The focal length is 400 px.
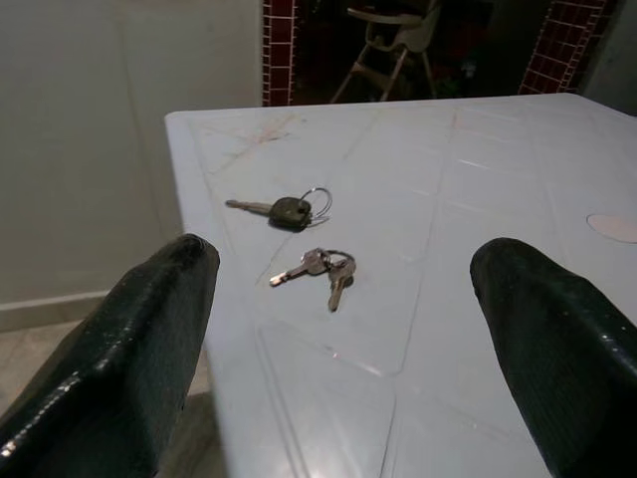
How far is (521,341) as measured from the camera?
0.081m

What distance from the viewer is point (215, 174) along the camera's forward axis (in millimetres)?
409

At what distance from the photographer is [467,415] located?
21.5 centimetres

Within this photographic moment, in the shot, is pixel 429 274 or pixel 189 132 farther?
pixel 189 132

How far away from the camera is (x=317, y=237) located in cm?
33.5

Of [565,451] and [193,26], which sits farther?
[193,26]

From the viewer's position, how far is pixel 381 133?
21.13 inches

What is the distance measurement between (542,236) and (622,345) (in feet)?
1.143

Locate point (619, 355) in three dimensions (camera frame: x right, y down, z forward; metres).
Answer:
(0.045, 0.018, 0.060)

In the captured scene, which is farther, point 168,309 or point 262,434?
point 262,434

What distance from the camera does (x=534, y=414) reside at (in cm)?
7.7

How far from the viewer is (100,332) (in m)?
0.062

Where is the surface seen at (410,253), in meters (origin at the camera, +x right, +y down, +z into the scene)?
(0.077, 0.017, 0.328)

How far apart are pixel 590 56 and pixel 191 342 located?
1437 millimetres

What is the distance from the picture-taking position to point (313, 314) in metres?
0.266

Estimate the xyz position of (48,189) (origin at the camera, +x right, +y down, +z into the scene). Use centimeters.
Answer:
(-60.8, -9.7, 92.7)

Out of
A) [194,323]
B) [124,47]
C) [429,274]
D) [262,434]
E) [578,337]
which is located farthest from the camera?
[124,47]

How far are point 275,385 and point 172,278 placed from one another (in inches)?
6.41

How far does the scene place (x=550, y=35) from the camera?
3.887 ft

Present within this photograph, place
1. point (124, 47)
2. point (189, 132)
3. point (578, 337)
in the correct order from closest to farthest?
point (578, 337) → point (189, 132) → point (124, 47)

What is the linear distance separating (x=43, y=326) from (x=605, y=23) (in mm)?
1726

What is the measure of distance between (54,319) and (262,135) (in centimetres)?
93.9

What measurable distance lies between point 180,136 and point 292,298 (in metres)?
0.292
